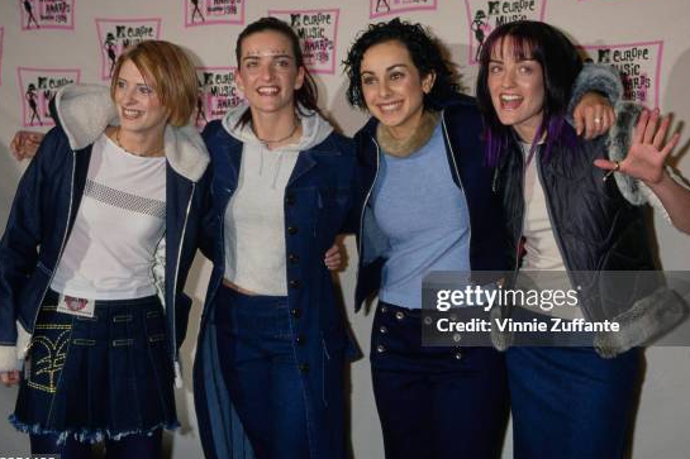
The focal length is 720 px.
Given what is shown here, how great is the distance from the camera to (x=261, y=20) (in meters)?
2.41

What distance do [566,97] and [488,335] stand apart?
77cm

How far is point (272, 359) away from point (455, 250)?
0.69m

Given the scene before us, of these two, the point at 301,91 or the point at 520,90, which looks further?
the point at 301,91

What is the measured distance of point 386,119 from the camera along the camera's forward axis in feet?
7.37

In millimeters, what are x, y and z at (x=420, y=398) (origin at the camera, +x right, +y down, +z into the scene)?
(241, 537, 2273)

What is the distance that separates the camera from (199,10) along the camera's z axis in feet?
9.89

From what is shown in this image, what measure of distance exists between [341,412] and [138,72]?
1.29 meters

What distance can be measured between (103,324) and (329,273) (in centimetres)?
74

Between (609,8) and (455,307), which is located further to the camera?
(609,8)

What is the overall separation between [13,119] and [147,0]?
82cm

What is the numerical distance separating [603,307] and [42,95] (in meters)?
2.51

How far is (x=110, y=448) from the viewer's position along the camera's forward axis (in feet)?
7.39

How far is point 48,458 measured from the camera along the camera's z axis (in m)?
2.16

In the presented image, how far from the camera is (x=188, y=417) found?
319 cm

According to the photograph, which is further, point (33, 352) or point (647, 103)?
point (647, 103)

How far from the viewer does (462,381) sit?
223 cm

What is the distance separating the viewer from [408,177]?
2.28 metres

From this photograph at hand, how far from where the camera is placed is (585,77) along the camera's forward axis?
6.79ft

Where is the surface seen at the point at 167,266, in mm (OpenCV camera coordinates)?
(-558, 116, 2263)

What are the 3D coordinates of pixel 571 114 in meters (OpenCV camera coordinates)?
(0.65, -0.33, 2.05)
